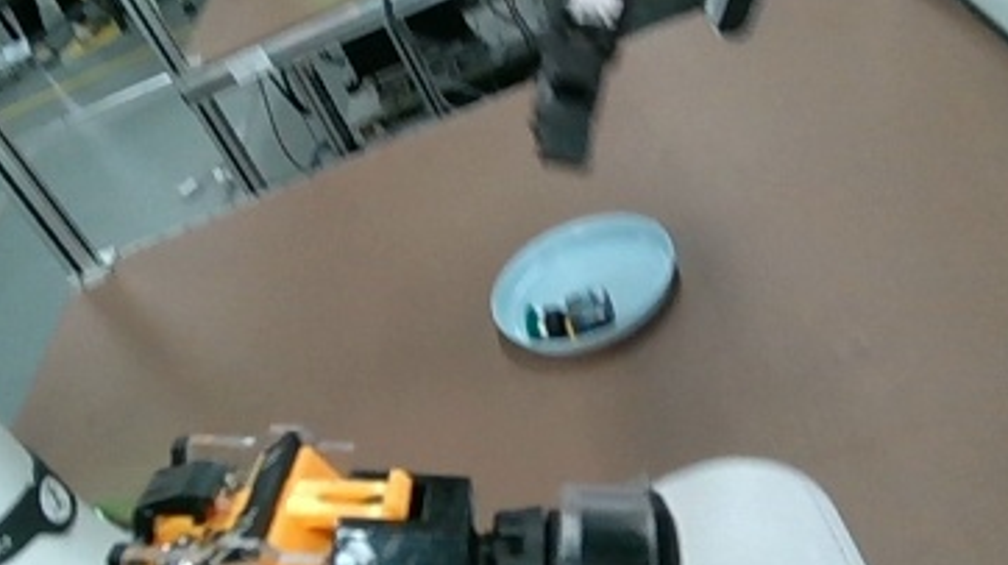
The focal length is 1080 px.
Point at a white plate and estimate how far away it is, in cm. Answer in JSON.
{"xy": [613, 251], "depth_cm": 106.8}
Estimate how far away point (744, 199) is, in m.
1.065
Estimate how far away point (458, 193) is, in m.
1.300
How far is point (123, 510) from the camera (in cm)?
106.7
